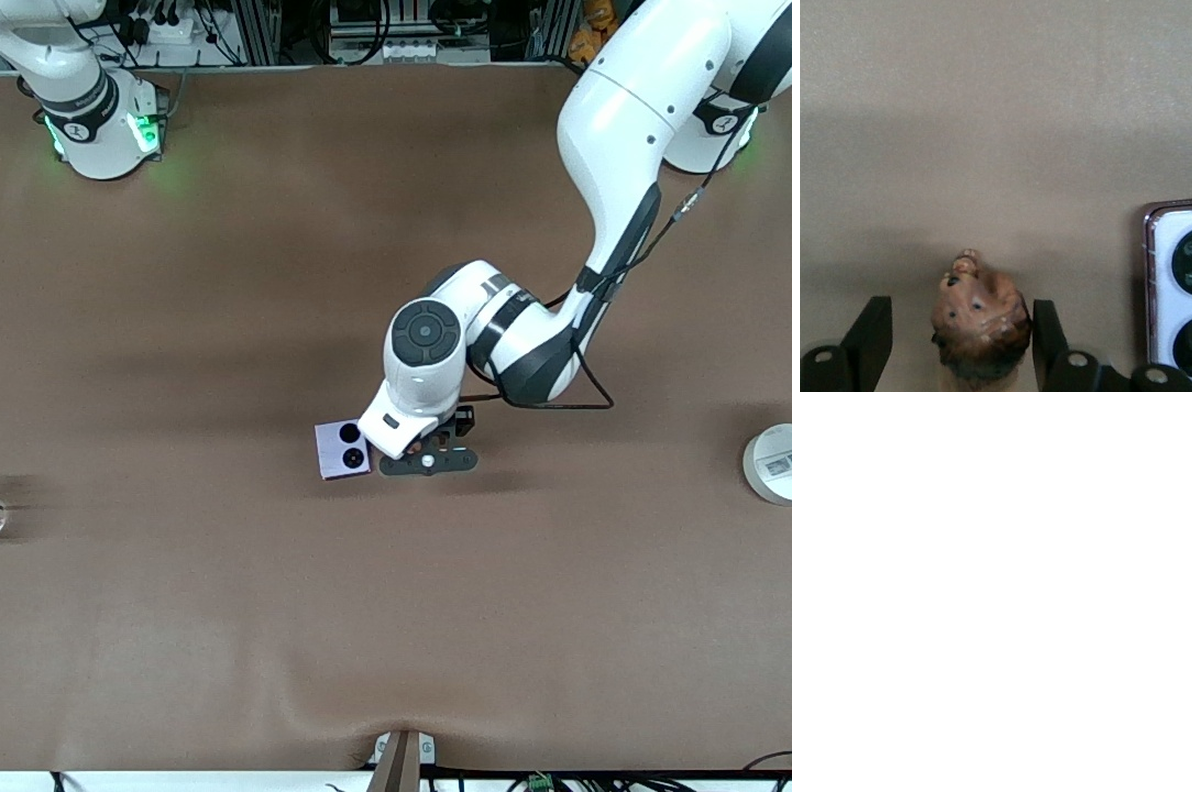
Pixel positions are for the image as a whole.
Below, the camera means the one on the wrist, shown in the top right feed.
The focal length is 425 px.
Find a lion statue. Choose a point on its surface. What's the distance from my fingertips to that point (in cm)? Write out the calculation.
Where the fingertips would meet: at (961, 337), depth: about 16.4 cm
Lion statue: at (979, 332), depth: about 12.7 cm
Ahead = object depth - fingertip depth = 12.7 - 16.4 = -3.7 cm
Right of the fingertips: about 0.8 cm
Down from the fingertips: about -1.6 cm
Straight-line distance = sqrt(ahead^2 + right^2 + down^2) = sqrt((-3.7)^2 + 0.8^2 + (-1.6)^2) = 4.1 cm
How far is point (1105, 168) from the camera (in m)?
0.185
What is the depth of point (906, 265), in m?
0.193
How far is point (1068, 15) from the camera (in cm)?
17.6
